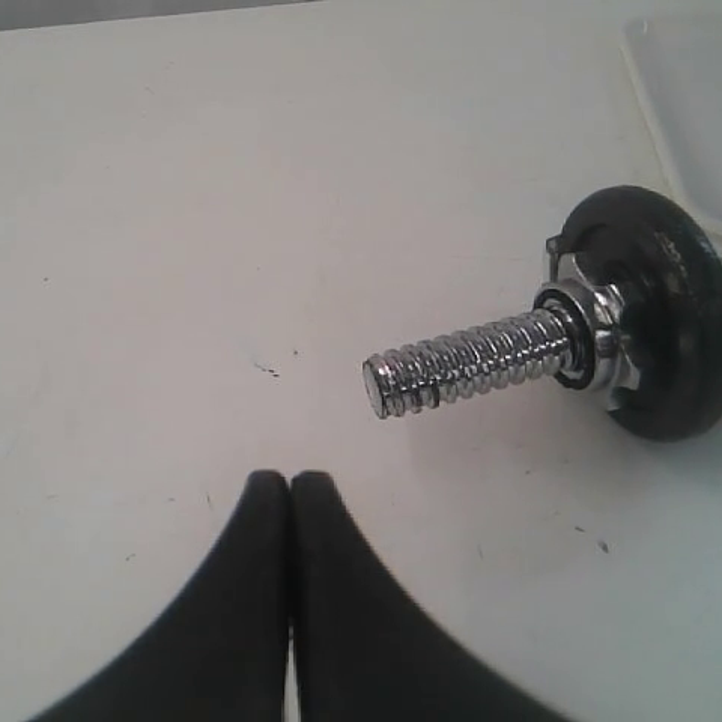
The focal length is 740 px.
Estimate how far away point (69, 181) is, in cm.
47.7
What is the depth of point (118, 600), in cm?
25.2
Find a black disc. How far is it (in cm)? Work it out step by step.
Position in the image: (637, 241)
Opposite edges: (620, 187), (696, 433)
Size in pixels = √((696 - 620)² + (433 - 187)²) = 257 px
Physical size ≈ 8.6 cm
Distance = focal length · physical size / size in pixels = 740 · 8.6 / 257 = 24.8 cm
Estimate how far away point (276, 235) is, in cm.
40.8
